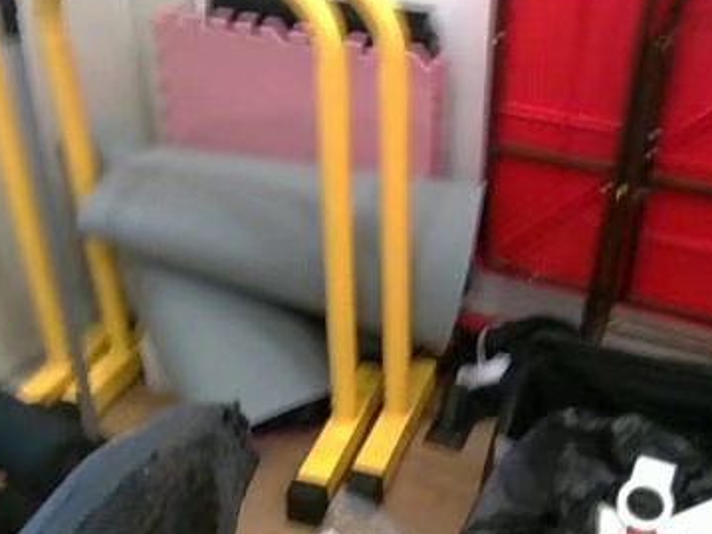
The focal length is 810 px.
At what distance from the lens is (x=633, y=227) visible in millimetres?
1123

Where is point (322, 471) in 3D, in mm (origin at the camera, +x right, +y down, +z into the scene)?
(-46, 286, 1117)

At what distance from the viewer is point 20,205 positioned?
1197 mm

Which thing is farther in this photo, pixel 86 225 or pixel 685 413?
pixel 86 225

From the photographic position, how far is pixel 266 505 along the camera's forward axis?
3.727 feet

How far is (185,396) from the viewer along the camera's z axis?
1186mm

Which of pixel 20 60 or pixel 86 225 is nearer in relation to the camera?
pixel 20 60

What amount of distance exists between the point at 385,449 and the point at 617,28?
66.4 centimetres

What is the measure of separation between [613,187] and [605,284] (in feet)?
0.49

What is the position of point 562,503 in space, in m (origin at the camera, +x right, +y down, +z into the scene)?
(0.233, 0.267, 0.879)

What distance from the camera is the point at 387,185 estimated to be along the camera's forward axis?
1.04 meters

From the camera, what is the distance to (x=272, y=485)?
46.02 inches

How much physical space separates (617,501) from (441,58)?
689mm

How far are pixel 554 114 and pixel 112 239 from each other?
658mm

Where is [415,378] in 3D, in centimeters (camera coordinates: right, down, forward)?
(9.6, 17.9, 127.0)

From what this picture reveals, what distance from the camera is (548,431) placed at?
92.1cm

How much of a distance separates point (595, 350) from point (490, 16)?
19.34 inches

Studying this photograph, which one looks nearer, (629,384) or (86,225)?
(629,384)

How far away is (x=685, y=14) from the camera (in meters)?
0.98

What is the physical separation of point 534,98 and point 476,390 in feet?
1.50

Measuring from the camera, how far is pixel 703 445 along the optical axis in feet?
3.04
